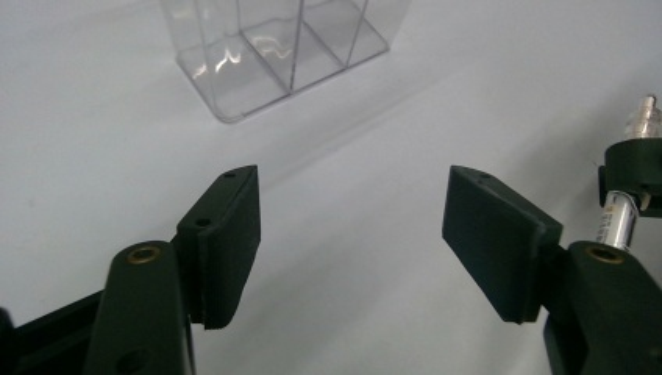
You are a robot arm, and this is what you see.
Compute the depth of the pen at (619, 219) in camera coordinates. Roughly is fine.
6 inches from the camera.
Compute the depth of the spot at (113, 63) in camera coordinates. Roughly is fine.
7 inches from the camera.
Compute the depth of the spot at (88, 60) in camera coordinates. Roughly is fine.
7 inches from the camera.
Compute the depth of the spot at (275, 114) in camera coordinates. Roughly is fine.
8 inches from the camera.
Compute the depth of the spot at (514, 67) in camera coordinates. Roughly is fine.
10 inches from the camera.
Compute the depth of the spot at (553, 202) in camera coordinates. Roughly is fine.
8 inches from the camera.
